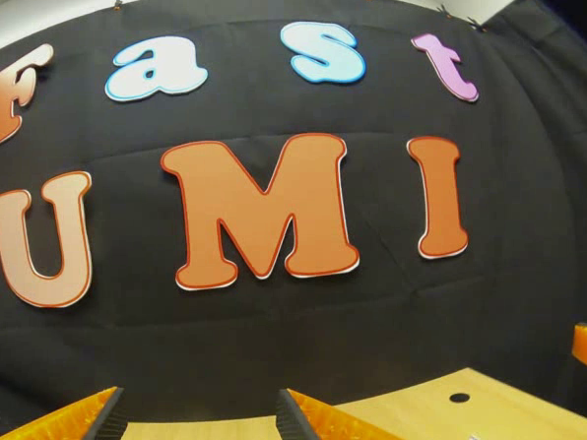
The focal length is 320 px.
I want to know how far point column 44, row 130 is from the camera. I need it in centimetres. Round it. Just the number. 54
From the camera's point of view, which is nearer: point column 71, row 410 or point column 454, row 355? point column 71, row 410
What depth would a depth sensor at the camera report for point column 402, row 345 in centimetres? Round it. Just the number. 71
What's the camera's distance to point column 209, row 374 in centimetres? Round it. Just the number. 59
